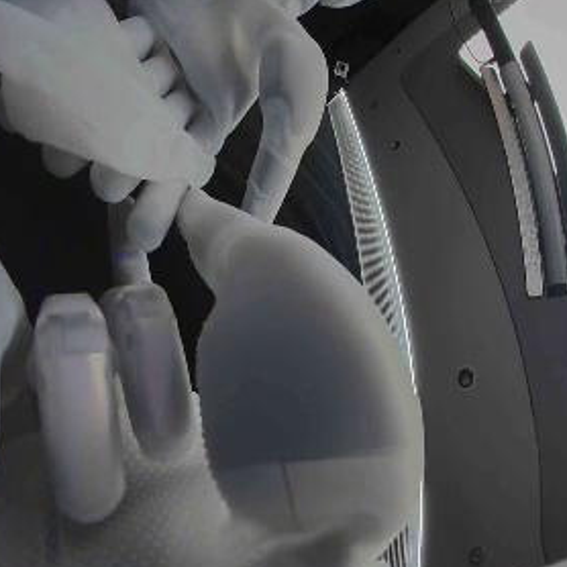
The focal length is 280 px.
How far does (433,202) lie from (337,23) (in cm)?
180.3

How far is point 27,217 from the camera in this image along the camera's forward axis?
34.5 centimetres

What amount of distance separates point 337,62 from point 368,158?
43.33 inches

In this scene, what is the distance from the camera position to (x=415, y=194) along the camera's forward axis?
68.78 inches

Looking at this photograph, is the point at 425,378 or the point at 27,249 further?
the point at 425,378

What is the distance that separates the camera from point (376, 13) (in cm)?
222.1

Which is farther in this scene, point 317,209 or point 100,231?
point 317,209

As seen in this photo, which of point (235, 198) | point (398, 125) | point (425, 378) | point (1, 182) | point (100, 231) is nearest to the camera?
point (1, 182)

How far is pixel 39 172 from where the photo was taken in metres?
0.379

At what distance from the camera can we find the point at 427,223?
1.619 m

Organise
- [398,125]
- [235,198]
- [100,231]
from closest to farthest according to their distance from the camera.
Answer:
1. [100,231]
2. [235,198]
3. [398,125]

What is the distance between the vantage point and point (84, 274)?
429 millimetres

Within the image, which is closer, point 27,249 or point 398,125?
point 27,249

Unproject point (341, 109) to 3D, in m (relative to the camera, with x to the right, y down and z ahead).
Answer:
(0.673, -1.412, 2.682)

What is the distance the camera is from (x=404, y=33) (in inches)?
88.79

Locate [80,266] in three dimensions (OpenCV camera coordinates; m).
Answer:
(-0.384, -0.025, 0.425)

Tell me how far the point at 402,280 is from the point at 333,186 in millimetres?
698

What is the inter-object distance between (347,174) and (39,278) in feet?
7.543

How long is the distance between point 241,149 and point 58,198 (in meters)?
0.779

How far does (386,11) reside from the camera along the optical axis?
2192 mm

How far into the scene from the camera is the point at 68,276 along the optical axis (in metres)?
0.400

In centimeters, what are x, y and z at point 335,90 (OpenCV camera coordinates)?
(65.9, -165.0, 278.3)

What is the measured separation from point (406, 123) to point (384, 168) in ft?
1.165
